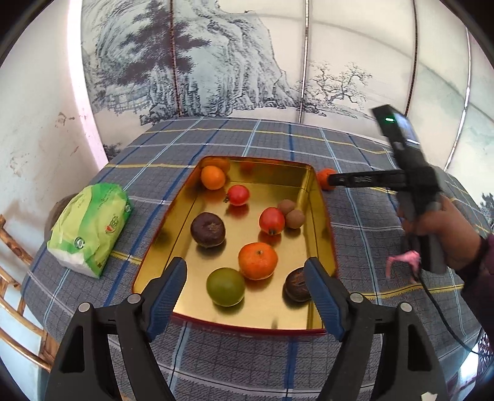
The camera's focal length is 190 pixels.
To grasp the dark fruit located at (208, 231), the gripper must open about 4.2 centimetres.
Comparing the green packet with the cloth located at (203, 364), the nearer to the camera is the cloth.
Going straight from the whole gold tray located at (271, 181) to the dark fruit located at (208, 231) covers 14.9 centimetres.
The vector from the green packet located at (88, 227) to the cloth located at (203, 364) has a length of 20.5 centimetres.
